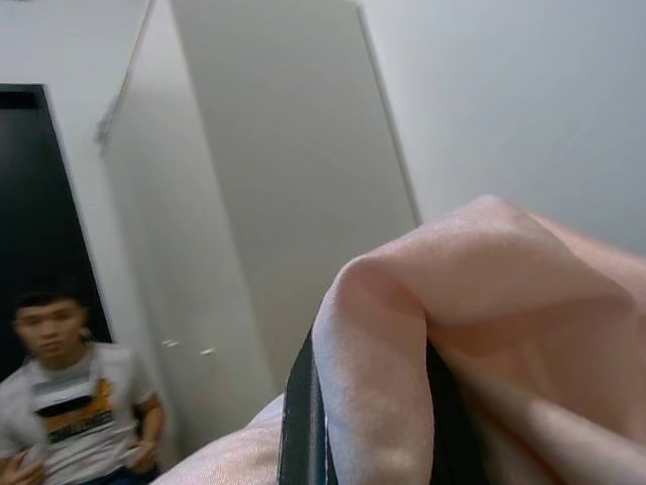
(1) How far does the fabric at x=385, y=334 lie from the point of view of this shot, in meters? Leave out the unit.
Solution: 0.068
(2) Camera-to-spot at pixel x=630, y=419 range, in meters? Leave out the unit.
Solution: 0.073
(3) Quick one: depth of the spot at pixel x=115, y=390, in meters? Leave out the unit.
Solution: 1.279
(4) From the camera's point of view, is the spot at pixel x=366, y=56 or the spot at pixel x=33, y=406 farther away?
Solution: spot at pixel x=33, y=406
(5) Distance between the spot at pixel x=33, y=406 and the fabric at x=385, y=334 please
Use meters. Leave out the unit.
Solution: 1.468
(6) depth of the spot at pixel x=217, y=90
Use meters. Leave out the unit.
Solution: 0.858
